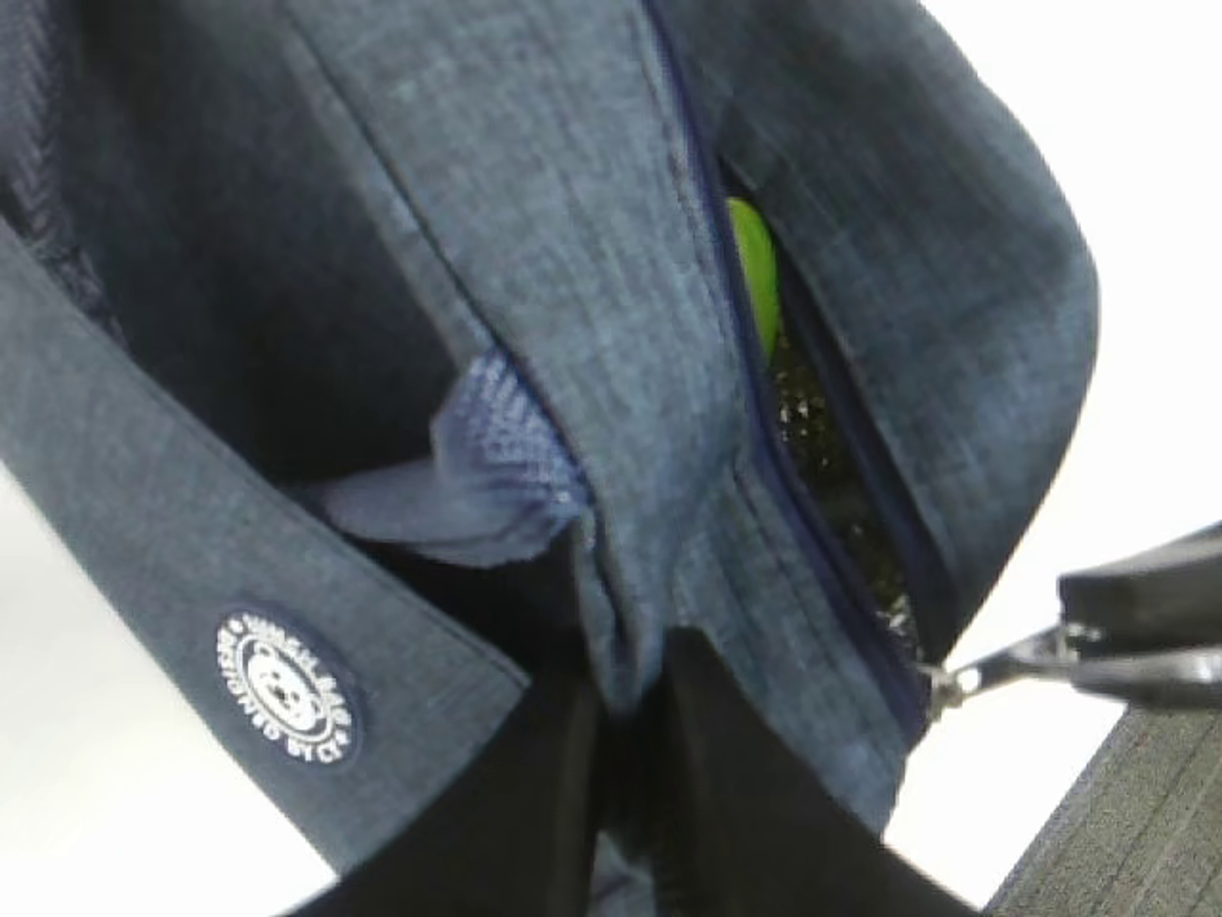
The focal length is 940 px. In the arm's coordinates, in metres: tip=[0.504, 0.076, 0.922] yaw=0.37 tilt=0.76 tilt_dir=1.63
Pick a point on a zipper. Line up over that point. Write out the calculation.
Zipper: at (764, 449)
Spot straight below the gripper: (456, 726)
Offset right in the picture ≈ 0.012 m
Offset up in the picture ≈ 0.025 m
Picture right, in the arm's axes = (cos(yaw), sin(yaw)) = (cos(0.37), sin(0.37)) = (0.932, 0.362)
Picture up, in the arm's axes = (-sin(yaw), cos(yaw)) = (-0.362, 0.932)
Move = offset right · picture right + offset up · picture up = 0.012 · (0.932, 0.362) + 0.025 · (-0.362, 0.932) = (0.002, 0.028) m
New position = tip + move = (0.504, 0.076) + (0.002, 0.028) = (0.506, 0.104) m
Length of the move = √(0.002² + 0.028²) = 0.028 m
Already lined up (within 0.02 m)? 0.028 ≥ 0.02, so no
